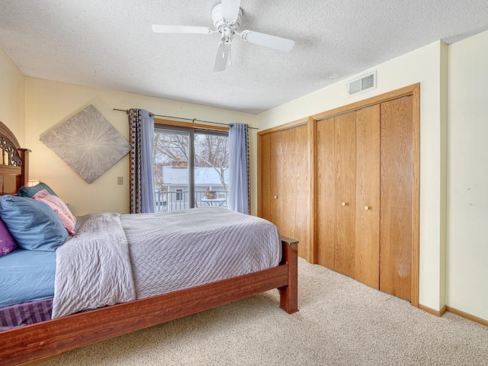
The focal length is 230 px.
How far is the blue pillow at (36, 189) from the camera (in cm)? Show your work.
Opposite edges: (17, 194), (55, 192)
Physical size ≈ 33.2 cm
Apparent size = √((55 − 17)² + (194 − 192)²) = 38 px
Depth = focal length × physical size / apparent size = 230 × 33.2 / 38 = 200.9 cm
